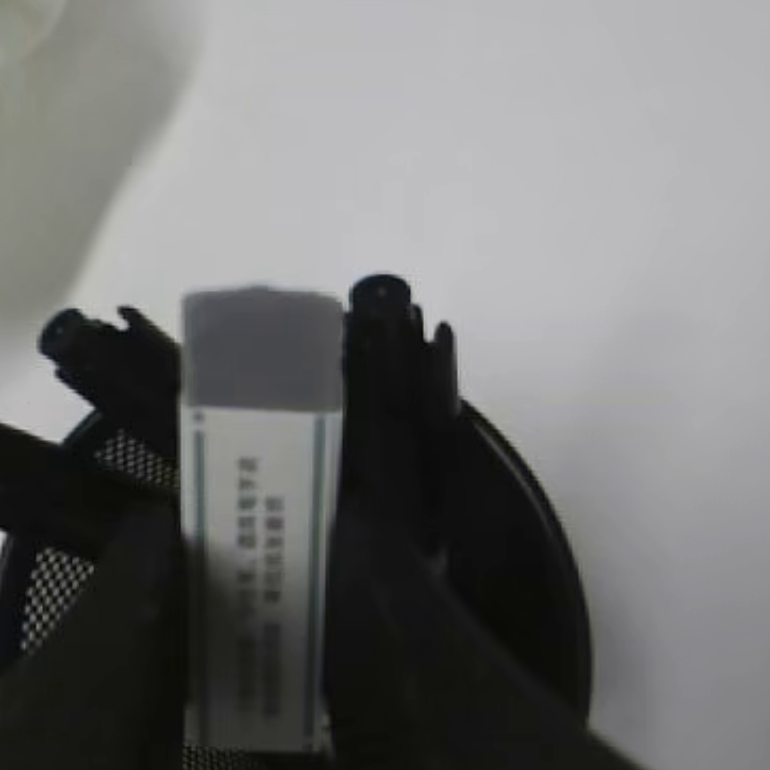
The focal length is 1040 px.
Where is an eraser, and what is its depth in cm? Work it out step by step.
Position in the image: (262, 551)
Edges: (262, 288), (262, 751)
Size in pixels = 751 - 288 = 463 px
Physical size ~ 5.1 cm
Depth = focal length * physical size / size in pixels = 1040 * 5.1 / 463 = 11.5 cm
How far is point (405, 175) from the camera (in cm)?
24.6
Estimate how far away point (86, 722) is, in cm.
7.7
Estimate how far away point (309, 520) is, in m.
0.105
